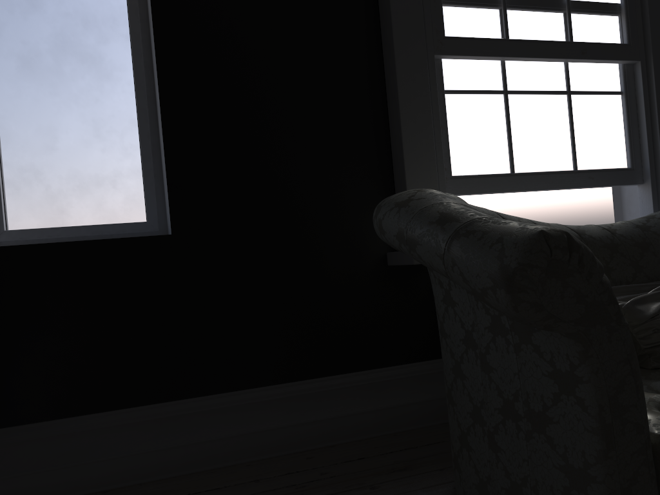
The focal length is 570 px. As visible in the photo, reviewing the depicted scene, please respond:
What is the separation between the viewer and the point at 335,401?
281cm

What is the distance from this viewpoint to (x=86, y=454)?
2455 mm

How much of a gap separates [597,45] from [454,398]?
7.86 feet

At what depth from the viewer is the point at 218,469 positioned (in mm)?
2589

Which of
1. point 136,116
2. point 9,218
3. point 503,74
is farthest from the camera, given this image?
point 503,74

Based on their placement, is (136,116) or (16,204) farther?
(136,116)

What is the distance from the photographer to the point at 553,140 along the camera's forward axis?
3248 millimetres

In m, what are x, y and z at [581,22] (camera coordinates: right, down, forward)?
(1.44, -1.35, 3.26)

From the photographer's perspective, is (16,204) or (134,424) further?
(16,204)

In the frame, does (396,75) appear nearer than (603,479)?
No

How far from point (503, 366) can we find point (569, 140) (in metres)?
2.13

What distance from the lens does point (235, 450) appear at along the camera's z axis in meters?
2.63

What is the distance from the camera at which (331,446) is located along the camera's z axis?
9.05 ft

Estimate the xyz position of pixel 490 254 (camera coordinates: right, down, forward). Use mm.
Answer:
(369, -11, 1312)

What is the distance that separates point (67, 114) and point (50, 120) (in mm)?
85

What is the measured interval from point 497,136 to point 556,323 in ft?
6.79

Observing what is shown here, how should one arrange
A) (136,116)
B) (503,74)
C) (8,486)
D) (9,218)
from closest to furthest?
1. (8,486)
2. (9,218)
3. (136,116)
4. (503,74)

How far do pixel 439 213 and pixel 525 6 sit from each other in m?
2.15

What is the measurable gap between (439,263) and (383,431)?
1.61 m

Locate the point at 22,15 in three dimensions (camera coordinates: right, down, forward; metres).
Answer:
(-1.48, -1.17, 2.75)

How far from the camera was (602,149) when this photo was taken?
3355 millimetres

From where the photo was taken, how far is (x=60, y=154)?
2784 mm

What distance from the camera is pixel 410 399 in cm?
294
